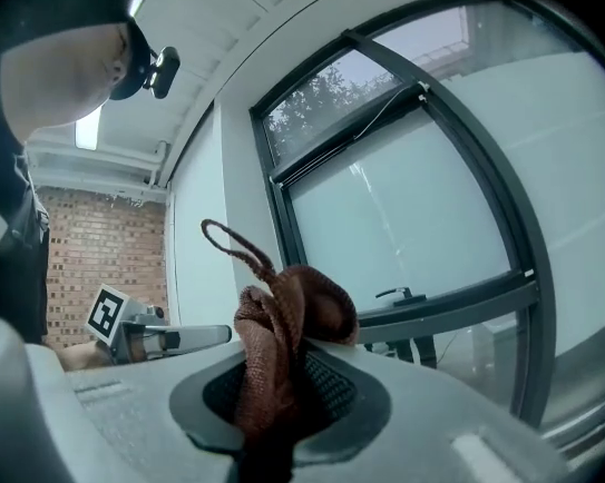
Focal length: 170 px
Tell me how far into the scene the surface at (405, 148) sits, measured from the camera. The surface at (405, 148) is at a depth of 0.630 metres.
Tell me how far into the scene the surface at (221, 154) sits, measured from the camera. The surface at (221, 154) is at a depth of 0.771 metres.
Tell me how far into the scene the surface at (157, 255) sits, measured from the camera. The surface at (157, 255) is at a depth of 1.382 metres.
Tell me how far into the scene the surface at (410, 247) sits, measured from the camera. The surface at (410, 247) is at a depth of 0.595 metres.
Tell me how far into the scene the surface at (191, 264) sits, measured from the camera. The surface at (191, 264) is at a depth of 0.968 metres.
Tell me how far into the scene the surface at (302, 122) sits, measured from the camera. The surface at (302, 122) is at a depth of 0.976 metres.
